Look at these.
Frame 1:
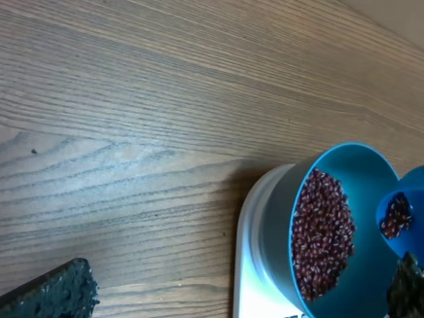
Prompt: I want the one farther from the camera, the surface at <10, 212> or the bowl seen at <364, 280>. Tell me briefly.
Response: The bowl seen at <364, 280>, I'd say.

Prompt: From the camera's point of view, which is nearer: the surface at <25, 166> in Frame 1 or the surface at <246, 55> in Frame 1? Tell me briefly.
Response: The surface at <25, 166> in Frame 1 sits closer.

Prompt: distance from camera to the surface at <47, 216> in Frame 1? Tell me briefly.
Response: It's about 25 cm away.

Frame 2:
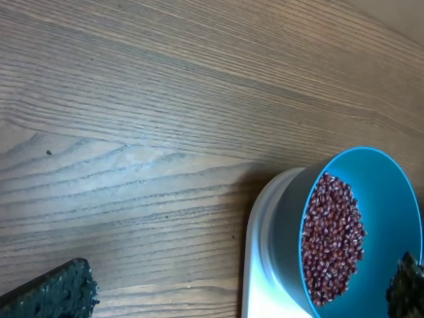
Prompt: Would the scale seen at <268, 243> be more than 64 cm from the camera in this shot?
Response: no

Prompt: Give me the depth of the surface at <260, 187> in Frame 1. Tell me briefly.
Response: The depth is 31 cm.

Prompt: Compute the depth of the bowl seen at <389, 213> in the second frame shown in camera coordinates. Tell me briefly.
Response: Depth: 32 cm.

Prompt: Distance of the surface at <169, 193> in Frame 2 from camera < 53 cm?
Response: yes

